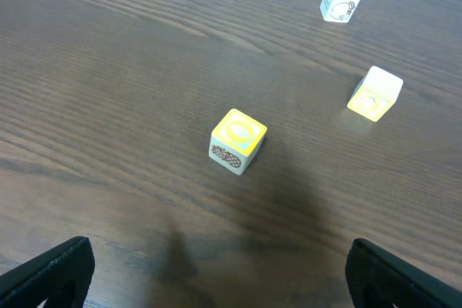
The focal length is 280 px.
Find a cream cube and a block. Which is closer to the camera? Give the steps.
Cream cube: at (341, 13), depth ≈ 31.4 cm
Block: at (239, 132), depth ≈ 19.2 cm
Depths: 19.2 < 31.4
Closer to the camera: block
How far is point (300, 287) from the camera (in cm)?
17.4
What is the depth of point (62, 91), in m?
0.231
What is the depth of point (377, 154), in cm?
23.3
